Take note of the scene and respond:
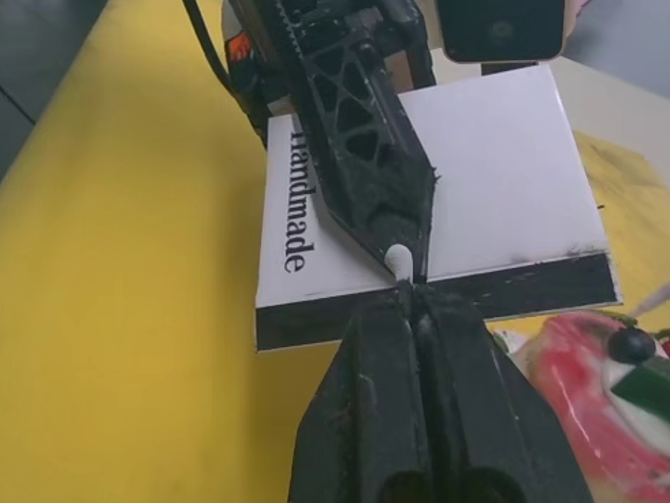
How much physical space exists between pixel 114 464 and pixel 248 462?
0.139 ft

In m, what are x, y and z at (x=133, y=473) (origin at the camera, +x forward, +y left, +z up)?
(0.172, 0.063, -0.070)

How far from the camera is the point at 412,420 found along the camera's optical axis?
2.49 inches

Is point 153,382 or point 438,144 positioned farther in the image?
point 153,382

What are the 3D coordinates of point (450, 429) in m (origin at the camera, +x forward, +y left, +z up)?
(0.063, -0.014, -0.021)

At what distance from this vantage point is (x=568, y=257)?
108mm

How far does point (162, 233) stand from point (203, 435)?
0.094 meters

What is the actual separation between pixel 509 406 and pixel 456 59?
0.524 feet

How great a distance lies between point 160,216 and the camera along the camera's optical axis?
246mm

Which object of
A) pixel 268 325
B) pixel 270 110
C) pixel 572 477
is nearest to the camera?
pixel 572 477

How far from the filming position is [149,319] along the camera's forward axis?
209 millimetres

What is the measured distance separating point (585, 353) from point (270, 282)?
4.84 inches

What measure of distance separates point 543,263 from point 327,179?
0.170 feet

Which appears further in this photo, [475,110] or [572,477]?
[475,110]

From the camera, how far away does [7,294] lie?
19.7 centimetres

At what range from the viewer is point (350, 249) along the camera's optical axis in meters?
0.122

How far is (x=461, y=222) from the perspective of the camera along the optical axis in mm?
116

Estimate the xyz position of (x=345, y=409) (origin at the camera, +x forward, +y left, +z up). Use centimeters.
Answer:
(6.9, -0.1, -2.0)

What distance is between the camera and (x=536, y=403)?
0.067 m

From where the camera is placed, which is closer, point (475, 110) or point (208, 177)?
point (475, 110)

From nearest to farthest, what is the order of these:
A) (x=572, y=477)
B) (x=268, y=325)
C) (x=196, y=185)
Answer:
(x=572, y=477)
(x=268, y=325)
(x=196, y=185)

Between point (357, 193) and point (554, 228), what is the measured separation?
0.043 m

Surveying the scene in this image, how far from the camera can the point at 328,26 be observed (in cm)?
14.3
